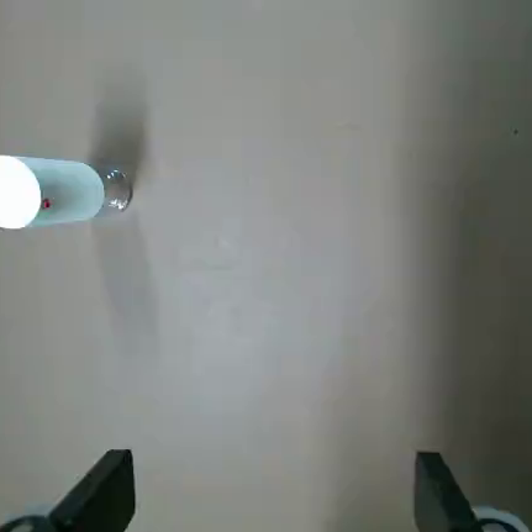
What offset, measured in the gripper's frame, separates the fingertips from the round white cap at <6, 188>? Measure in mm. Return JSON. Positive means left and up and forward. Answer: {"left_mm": 236, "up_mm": 114, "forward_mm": 241}
